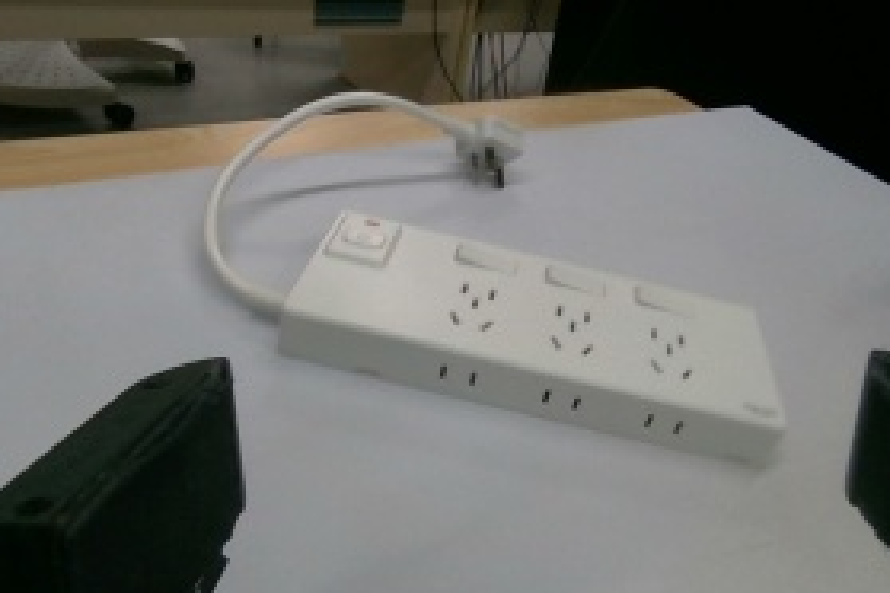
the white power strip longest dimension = 21.1cm
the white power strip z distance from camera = 29.8cm
